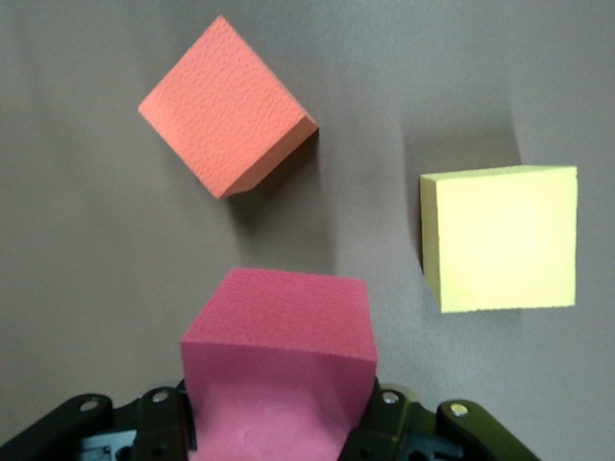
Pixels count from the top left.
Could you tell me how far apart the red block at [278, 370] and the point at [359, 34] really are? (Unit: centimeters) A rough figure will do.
19 cm
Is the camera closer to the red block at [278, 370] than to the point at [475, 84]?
yes
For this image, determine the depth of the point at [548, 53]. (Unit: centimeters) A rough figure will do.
20 cm
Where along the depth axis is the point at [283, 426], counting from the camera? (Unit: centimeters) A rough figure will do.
12 cm
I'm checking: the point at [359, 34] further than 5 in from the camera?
yes
